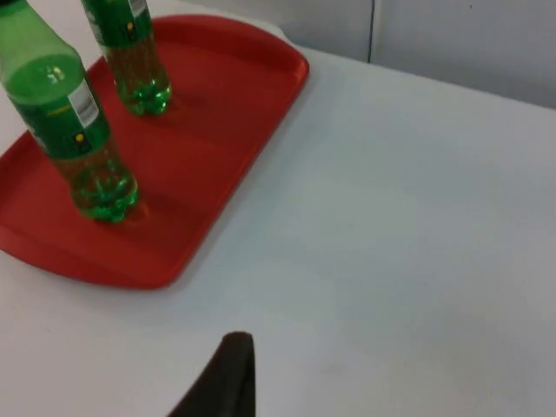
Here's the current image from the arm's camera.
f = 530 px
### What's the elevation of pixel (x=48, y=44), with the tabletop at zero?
Around 18.8 cm

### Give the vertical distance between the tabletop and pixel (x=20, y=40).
Around 19.9 cm

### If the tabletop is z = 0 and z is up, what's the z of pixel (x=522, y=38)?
Around 5.9 cm

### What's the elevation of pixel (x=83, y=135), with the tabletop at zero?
Around 11.7 cm

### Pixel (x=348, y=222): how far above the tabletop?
Around 0.0 cm

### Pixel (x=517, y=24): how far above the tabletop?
Around 7.3 cm

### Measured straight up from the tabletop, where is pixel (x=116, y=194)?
Around 3.3 cm

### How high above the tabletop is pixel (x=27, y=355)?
Around 0.0 cm

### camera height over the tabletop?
Around 41.9 cm

